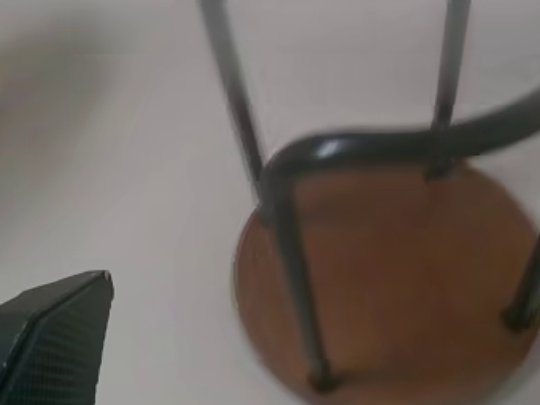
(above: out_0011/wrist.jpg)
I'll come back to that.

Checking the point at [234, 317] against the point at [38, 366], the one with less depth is the point at [38, 366].
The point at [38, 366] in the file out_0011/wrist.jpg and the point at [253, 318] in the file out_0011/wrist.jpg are 13.6 centimetres apart.
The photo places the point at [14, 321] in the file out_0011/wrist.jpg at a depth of 7.3 centimetres.
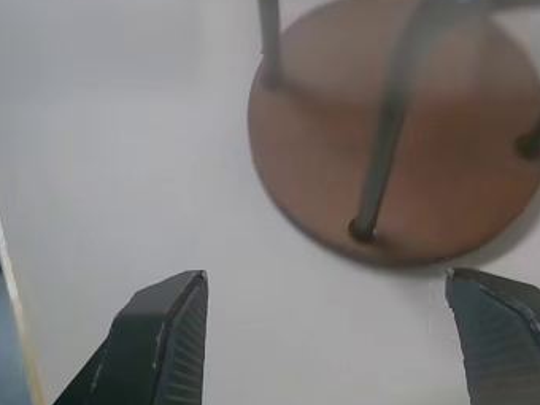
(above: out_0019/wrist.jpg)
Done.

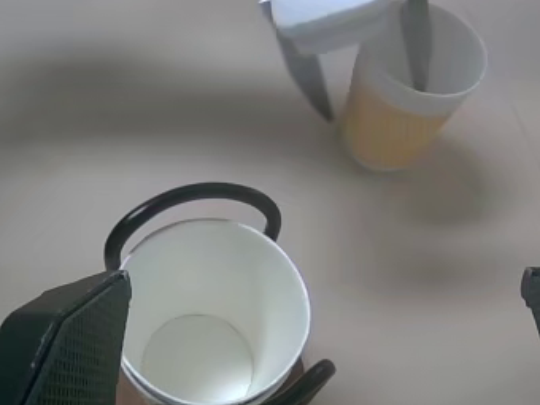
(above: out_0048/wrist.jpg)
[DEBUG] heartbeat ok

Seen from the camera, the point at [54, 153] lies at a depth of 36.7 centimetres.
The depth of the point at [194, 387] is 30.1 centimetres.
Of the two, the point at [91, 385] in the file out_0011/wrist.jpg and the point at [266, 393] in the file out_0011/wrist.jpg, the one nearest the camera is the point at [91, 385] in the file out_0011/wrist.jpg.
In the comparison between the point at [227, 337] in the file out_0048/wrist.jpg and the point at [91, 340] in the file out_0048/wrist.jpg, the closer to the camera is the point at [91, 340] in the file out_0048/wrist.jpg.
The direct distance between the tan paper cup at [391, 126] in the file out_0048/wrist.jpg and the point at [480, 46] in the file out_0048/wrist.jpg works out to 6.3 centimetres.
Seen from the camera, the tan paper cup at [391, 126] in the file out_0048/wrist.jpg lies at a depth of 35.7 centimetres.
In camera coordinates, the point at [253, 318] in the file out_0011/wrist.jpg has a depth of 20.3 centimetres.
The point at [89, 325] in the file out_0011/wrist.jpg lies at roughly 9.1 centimetres from the camera.
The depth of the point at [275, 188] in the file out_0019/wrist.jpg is 21.3 centimetres.
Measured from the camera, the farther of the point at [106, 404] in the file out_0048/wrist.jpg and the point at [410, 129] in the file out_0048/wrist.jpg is the point at [410, 129] in the file out_0048/wrist.jpg.
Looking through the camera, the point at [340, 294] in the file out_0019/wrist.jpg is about 20.2 centimetres away.
